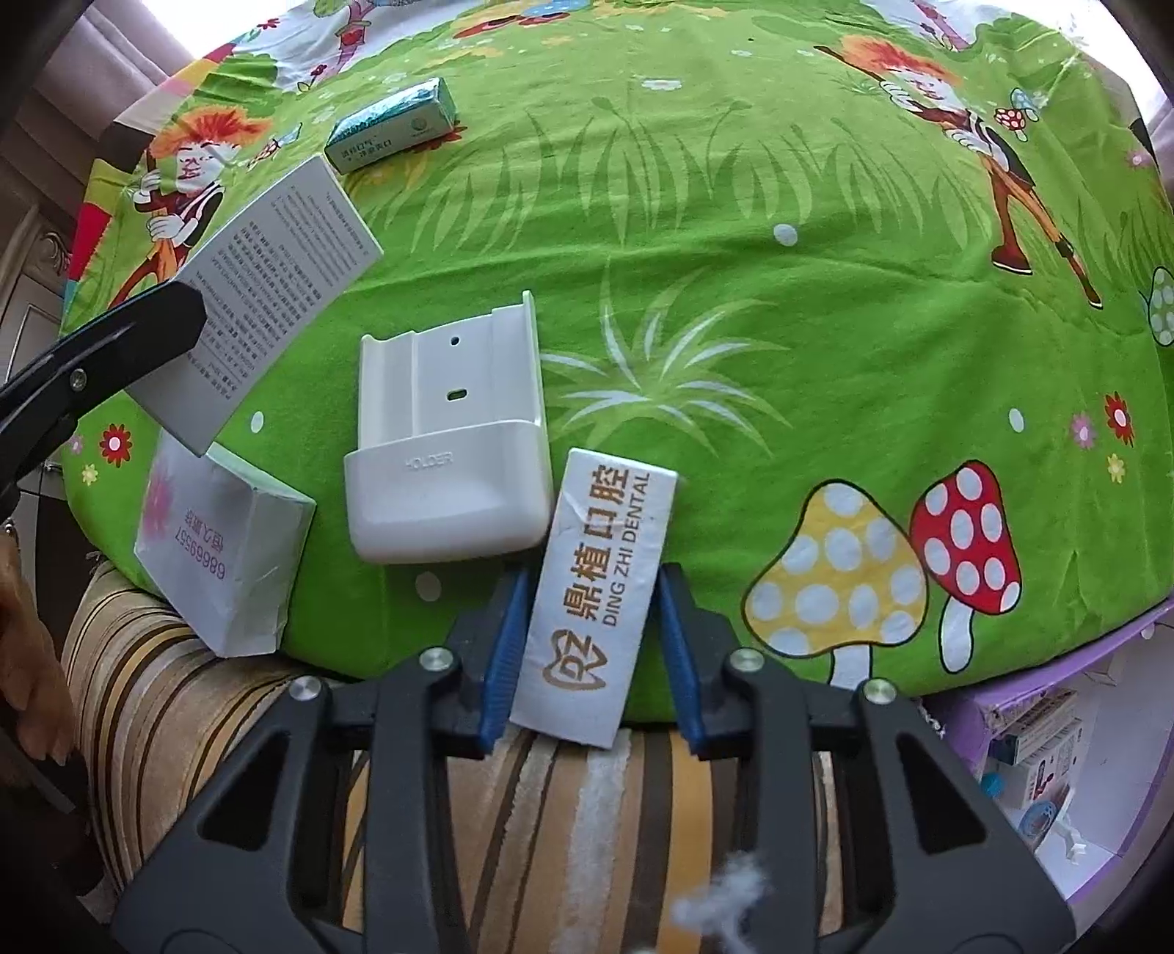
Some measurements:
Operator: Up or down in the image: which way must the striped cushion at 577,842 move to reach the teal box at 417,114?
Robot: up
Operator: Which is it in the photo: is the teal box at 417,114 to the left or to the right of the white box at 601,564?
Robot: left
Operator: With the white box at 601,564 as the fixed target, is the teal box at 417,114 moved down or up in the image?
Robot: down
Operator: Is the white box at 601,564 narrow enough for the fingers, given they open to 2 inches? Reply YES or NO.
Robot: YES
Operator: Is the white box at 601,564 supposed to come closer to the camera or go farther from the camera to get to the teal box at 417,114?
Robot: farther
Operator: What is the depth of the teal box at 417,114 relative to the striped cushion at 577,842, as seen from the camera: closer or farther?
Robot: farther
